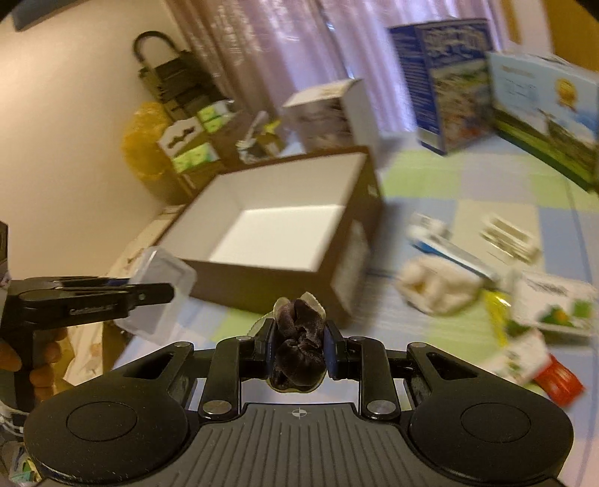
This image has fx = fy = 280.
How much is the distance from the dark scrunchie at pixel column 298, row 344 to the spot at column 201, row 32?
83.1 inches
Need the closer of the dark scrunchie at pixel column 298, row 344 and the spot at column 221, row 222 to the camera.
the dark scrunchie at pixel column 298, row 344
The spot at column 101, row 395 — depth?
2.0 inches
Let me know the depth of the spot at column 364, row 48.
44.1 inches
